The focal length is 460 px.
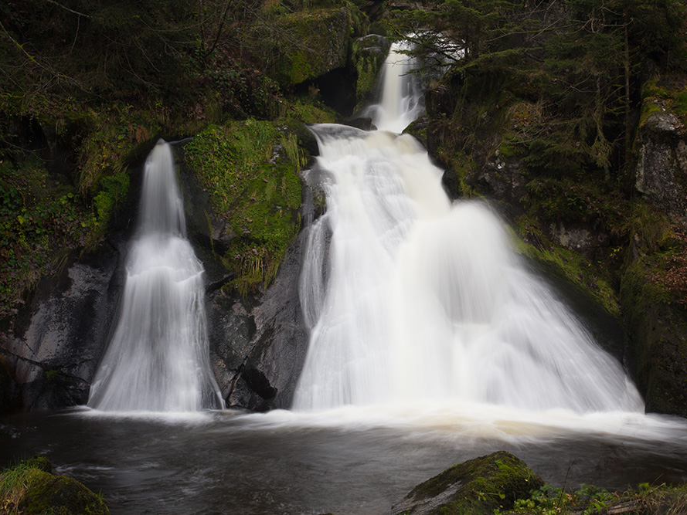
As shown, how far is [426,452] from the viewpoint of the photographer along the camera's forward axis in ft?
18.0

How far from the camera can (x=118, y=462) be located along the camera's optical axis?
17.9 feet

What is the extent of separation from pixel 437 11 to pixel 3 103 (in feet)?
31.6

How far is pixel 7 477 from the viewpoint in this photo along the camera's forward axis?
3.46m

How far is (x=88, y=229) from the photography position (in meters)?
8.77

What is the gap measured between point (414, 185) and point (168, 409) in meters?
7.28

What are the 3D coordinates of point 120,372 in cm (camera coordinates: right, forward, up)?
(-386, 793, -199)

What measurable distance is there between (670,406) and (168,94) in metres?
11.2

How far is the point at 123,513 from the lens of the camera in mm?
4206

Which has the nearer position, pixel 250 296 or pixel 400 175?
pixel 250 296

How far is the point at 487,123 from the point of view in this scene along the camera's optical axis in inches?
447

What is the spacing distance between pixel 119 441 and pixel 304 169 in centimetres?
680

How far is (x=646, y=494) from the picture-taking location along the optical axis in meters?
3.26

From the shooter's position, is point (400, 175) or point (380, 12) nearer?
point (400, 175)

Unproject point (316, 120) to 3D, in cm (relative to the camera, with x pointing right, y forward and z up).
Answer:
(-94, 1591, 477)

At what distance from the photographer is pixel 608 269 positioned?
29.2ft

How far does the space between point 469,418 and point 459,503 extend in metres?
3.55

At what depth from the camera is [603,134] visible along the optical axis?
9798 millimetres

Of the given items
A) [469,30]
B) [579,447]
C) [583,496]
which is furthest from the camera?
[469,30]

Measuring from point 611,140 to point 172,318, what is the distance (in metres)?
9.76

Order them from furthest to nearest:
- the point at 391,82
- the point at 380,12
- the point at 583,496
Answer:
the point at 380,12 → the point at 391,82 → the point at 583,496

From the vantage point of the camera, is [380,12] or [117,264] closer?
[117,264]

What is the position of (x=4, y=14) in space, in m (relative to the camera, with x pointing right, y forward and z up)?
(-7.05, 9.50, 5.06)
